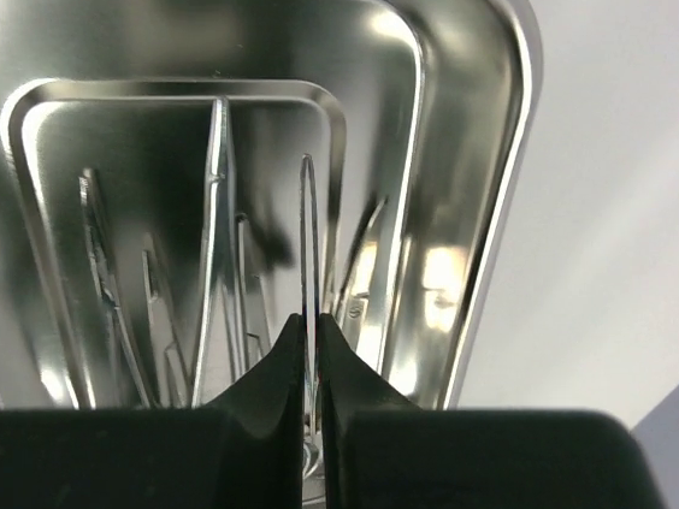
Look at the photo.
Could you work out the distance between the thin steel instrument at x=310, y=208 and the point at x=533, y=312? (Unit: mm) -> My estimate is 128 millimeters.
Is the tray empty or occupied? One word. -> Occupied
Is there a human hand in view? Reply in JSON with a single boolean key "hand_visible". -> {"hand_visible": false}
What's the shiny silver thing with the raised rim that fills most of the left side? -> It's a metal tray.
